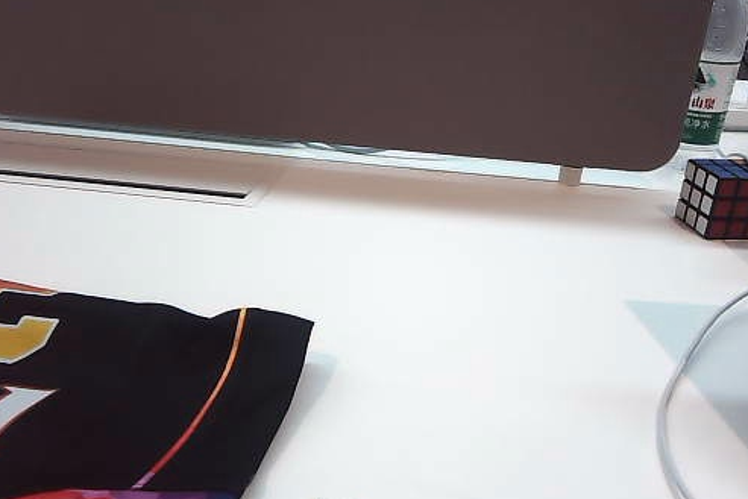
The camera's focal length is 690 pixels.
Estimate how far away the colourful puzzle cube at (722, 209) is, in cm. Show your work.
Real size ≈ 7.3 cm
Opposite edges: (722, 160), (722, 238)
Size in the image = 238 − 160 = 78 px
Depth = focal length × real size ÷ size in the image = 690 × 7.3 ÷ 78 = 64.6 cm
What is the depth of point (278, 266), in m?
0.533
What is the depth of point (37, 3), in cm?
70.6
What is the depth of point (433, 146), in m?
0.734
